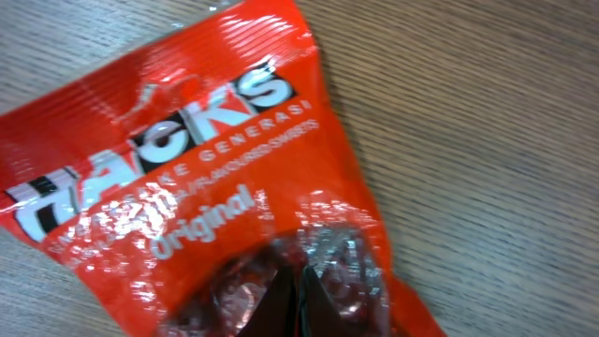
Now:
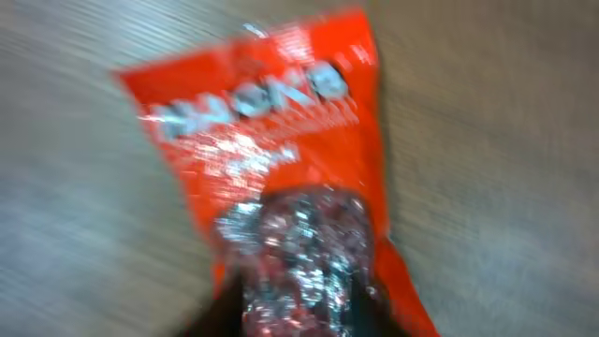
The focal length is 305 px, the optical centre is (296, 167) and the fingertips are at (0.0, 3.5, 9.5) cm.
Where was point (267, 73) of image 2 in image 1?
[175, 97]
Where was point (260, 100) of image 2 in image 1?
[173, 136]
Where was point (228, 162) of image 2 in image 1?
[149, 240]
